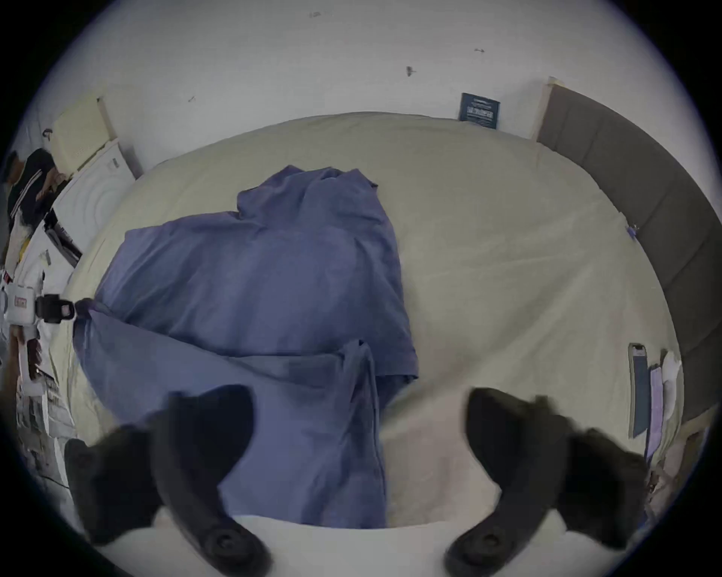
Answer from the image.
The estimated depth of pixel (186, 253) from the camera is 23.0cm.
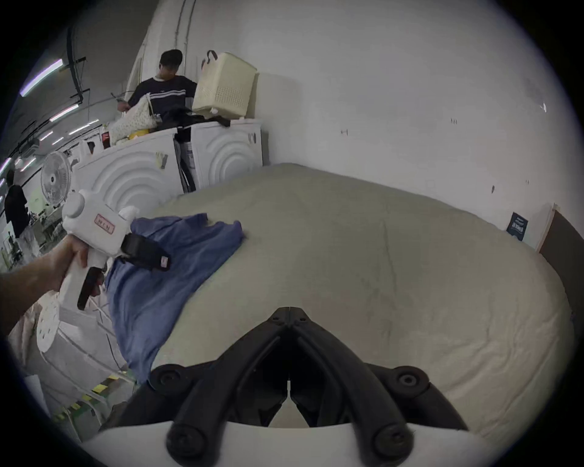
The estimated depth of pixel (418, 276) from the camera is 28.2cm.
